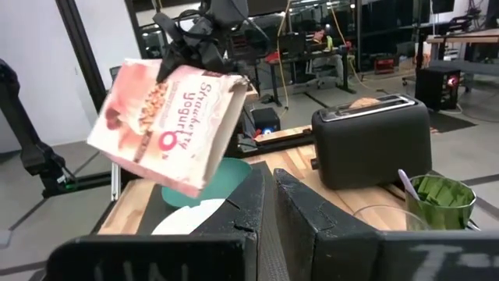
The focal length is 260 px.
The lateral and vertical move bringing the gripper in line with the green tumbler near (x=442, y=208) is 26.7 cm to the right and 16.5 cm down.
